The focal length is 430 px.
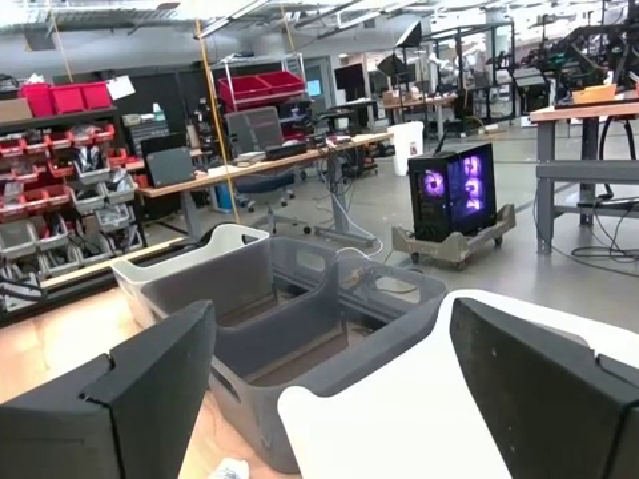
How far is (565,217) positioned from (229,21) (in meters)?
3.314

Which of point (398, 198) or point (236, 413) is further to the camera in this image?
point (398, 198)

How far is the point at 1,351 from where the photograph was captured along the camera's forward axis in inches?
21.42

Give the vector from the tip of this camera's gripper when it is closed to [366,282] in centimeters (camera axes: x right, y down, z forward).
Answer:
(4.6, 2.6, 34.8)

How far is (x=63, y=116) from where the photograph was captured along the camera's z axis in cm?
159.3

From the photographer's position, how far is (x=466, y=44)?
4549mm

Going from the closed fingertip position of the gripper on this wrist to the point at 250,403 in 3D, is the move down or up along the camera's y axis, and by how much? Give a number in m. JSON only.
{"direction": "down", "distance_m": 0.097}

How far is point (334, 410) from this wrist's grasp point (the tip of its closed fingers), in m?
0.161

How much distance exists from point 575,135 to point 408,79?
88.43 inches

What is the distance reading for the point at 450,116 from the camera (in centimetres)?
462.1

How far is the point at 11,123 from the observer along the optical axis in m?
1.507

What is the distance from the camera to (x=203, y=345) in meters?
0.092

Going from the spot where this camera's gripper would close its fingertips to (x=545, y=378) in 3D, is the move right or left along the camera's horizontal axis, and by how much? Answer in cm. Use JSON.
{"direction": "right", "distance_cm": 3.5}

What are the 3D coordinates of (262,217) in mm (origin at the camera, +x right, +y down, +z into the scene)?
(-425, -163, 3184)

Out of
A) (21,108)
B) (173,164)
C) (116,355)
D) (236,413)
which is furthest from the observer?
(173,164)

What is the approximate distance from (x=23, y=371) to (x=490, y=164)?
2456 millimetres

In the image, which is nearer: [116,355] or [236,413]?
[116,355]

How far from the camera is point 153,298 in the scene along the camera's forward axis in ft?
1.582

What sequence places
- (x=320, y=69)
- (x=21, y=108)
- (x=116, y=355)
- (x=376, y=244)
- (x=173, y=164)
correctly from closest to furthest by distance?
(x=116, y=355), (x=21, y=108), (x=173, y=164), (x=376, y=244), (x=320, y=69)

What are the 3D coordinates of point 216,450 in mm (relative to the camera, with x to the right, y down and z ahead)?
(-84, 171, 342)

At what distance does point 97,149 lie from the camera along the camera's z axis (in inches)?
67.13

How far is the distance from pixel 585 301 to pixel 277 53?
3534mm

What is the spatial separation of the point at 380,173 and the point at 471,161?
2.112 m

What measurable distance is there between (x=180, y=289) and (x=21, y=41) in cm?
382.1

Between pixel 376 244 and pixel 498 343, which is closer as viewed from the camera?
pixel 498 343

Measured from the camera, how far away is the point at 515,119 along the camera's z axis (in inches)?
176.78

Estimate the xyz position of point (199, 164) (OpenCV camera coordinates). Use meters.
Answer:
(-0.666, -0.414, 2.333)
